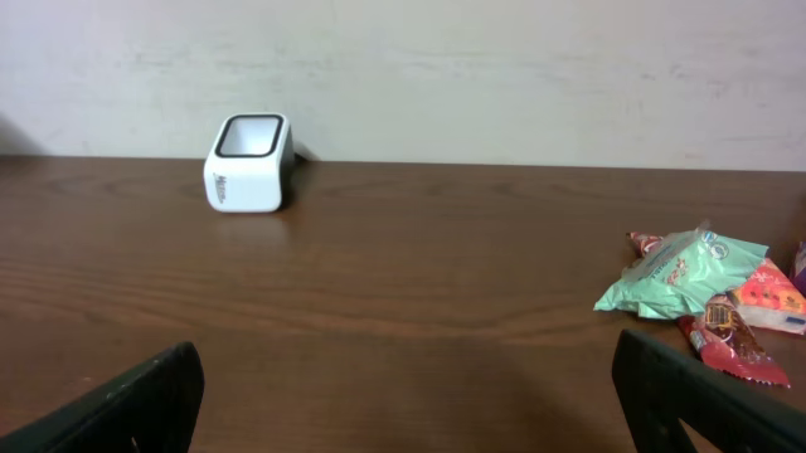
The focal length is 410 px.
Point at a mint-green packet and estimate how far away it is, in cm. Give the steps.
Position in the image: (700, 263)
Endpoints: (657, 245), (703, 310)
Apparent span = √((703 − 657)² + (310 − 245)²) = 80 px
Physical span ≈ 6.3 cm
Distance from the camera = focal length × physical span ÷ apparent span = 410 × 6.3 ÷ 80 = 32.3 cm
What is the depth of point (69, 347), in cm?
31.4
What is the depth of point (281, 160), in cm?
47.7
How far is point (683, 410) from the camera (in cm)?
7.2
